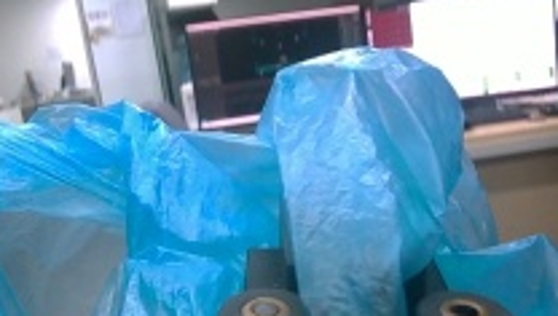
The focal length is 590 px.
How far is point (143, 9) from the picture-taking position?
4.686 meters

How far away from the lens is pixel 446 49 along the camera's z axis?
1985mm

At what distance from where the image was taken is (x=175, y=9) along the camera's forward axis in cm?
478.6

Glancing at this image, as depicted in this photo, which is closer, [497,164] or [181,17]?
[497,164]

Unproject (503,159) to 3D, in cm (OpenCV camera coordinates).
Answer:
(63.2, 0.5, 164.0)

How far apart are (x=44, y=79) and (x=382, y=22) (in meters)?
3.724

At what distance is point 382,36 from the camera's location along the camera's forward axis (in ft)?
6.698

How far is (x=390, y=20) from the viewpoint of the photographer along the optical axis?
2.039m

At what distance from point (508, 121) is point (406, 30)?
502 mm

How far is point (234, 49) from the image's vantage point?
1973 mm

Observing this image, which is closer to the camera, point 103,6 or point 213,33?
point 213,33

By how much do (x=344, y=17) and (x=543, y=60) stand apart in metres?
0.663

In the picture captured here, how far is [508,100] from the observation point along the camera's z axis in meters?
1.920

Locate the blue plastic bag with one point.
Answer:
(347, 263)

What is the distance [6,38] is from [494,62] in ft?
14.023

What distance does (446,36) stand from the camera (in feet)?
6.493

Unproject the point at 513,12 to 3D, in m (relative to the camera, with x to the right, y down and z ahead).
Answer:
(0.751, -0.466, 1.873)
